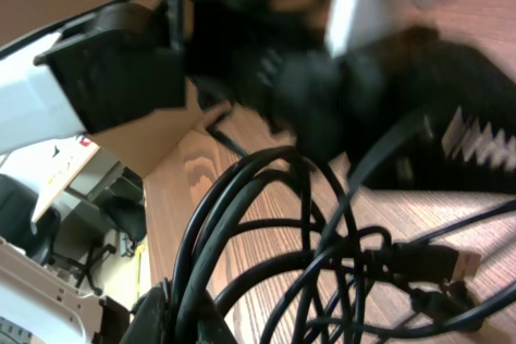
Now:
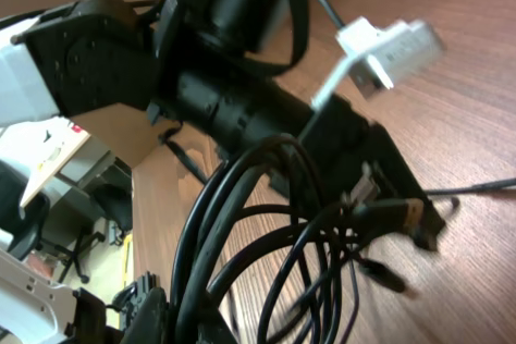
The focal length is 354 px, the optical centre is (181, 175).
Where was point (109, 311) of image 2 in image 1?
[131, 317]
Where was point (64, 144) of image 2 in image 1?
[73, 158]
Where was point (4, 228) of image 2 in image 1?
[17, 244]
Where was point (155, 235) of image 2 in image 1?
[170, 242]
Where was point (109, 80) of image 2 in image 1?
[132, 94]
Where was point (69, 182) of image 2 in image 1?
[78, 195]
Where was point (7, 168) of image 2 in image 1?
[17, 184]
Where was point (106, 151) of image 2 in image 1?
[114, 164]
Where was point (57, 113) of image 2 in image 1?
[82, 131]
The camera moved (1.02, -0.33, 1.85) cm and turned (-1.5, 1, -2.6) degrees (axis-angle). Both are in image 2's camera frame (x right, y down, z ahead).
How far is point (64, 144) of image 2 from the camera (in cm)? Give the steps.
Same point in image 1: (73, 158)
Lens distortion: small
Corrected for the turn = (73, 158) rotated by (1.5, -1, 2.6) degrees = (67, 144)
Disparity in x = 67 − 64 = 3 px, too small to triangulate
Depth by eye ≈ 222.6 cm
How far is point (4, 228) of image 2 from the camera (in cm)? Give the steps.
Same point in image 1: (17, 244)
Lens distortion: small
Corrected for the turn = (17, 244) rotated by (1.5, -1, 2.6) degrees = (7, 227)
Disparity in x = 7 − 4 = 3 px, too small to triangulate
Depth by eye ≈ 259.6 cm
